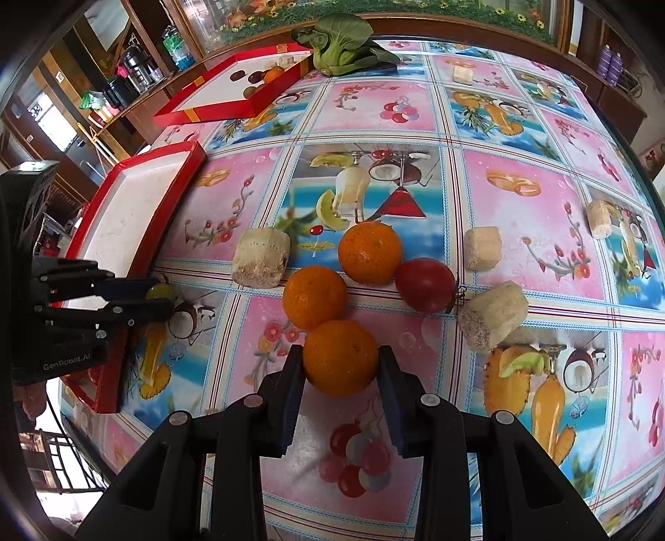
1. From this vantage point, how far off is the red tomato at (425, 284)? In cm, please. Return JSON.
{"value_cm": 12.3}
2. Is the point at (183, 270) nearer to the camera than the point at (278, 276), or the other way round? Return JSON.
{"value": "point at (278, 276)"}
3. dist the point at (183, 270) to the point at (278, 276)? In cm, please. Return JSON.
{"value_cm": 10.4}
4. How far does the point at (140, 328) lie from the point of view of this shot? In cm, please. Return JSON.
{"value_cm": 17.7}
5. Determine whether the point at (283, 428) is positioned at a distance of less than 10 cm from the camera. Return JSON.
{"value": true}
